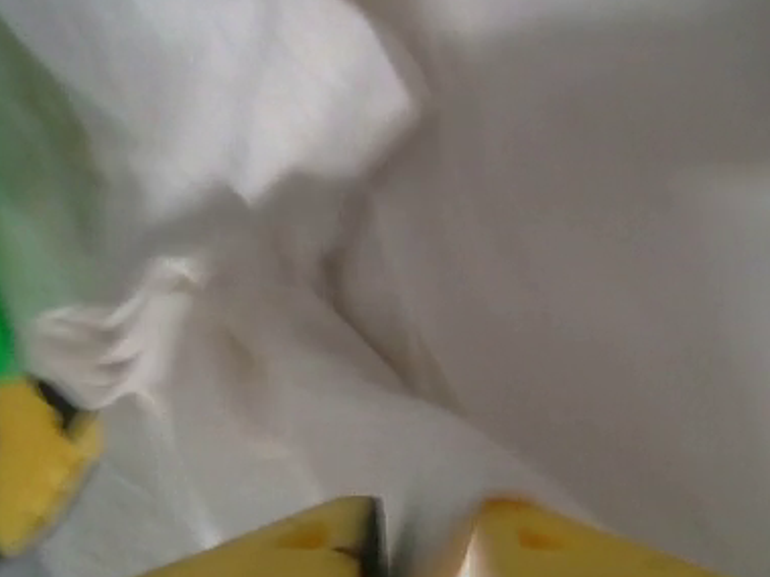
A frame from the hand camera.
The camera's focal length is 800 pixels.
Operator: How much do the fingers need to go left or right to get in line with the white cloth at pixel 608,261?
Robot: right 3.5cm
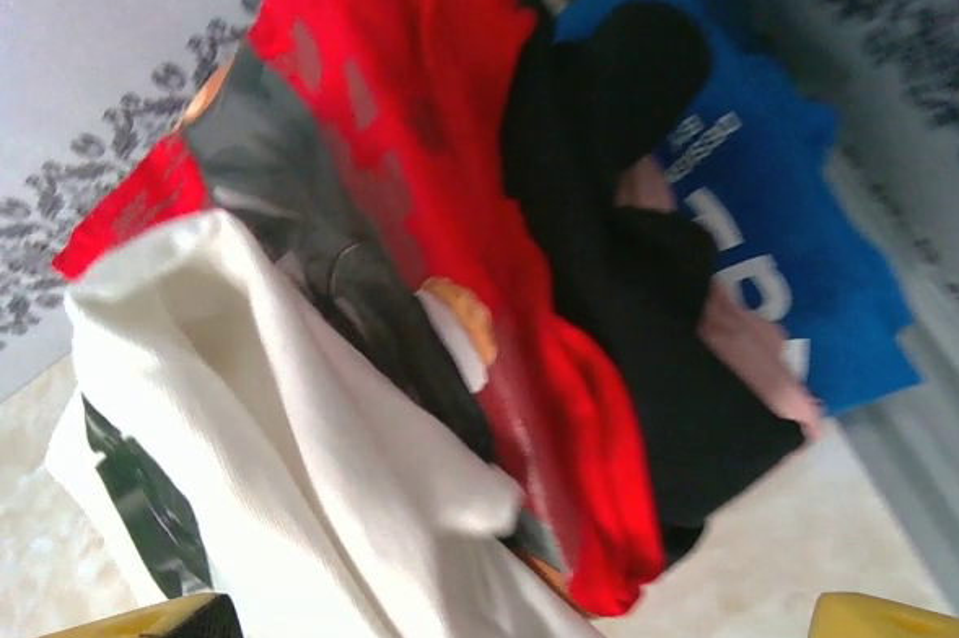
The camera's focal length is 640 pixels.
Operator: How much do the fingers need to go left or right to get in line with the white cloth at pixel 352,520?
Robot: left 3.7cm
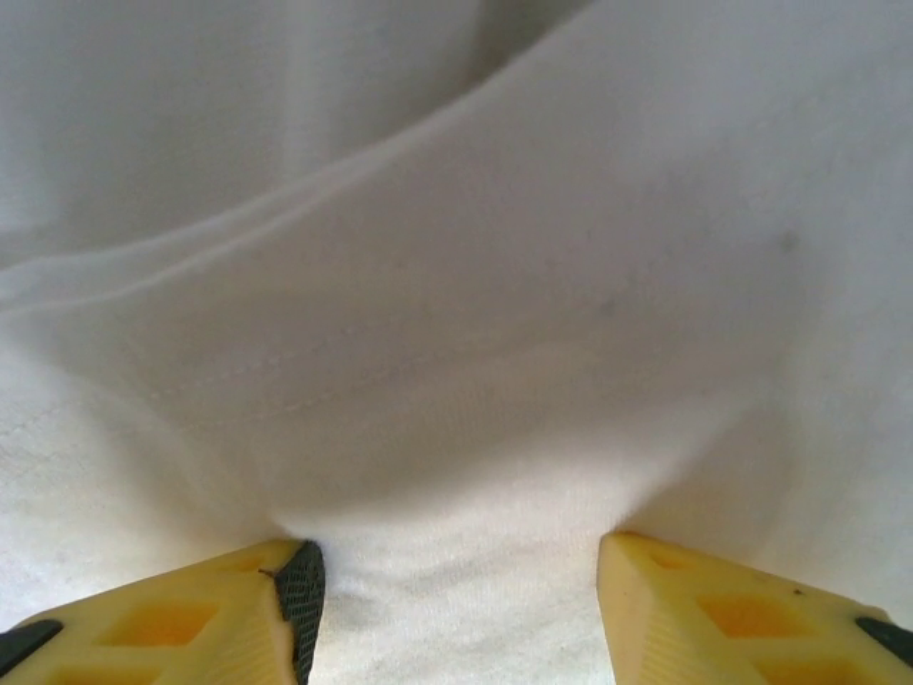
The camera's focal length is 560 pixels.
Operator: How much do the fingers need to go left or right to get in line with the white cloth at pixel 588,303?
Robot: right 1.5cm
